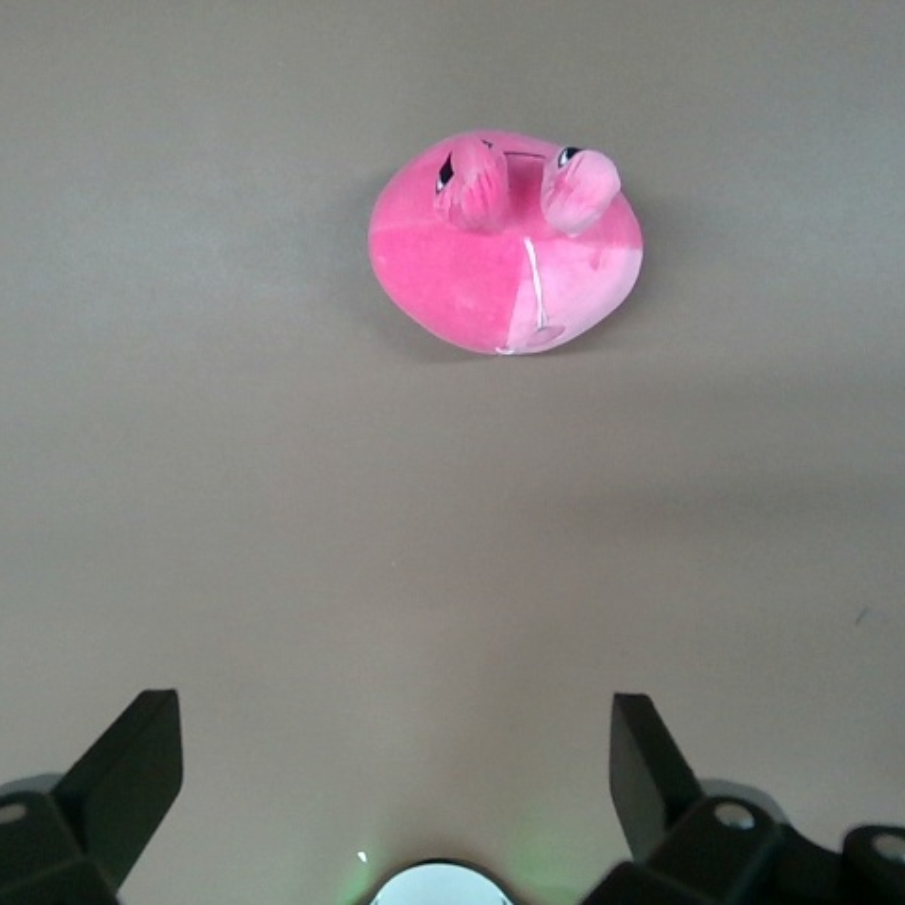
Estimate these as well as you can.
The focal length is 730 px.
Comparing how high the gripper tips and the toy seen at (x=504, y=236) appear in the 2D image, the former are lower.
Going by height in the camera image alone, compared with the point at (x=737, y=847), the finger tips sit higher.
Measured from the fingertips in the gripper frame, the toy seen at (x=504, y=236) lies 0.049 m right, 0.175 m up and 0.303 m forward.
